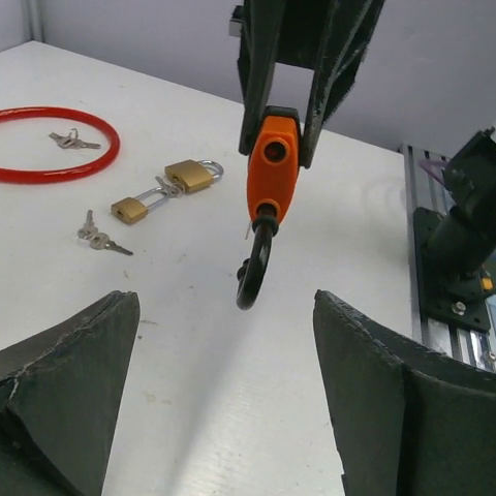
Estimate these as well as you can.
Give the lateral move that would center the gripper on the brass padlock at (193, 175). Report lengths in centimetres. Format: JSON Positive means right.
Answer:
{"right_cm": -4}
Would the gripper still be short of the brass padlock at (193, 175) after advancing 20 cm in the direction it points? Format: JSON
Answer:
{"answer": true}
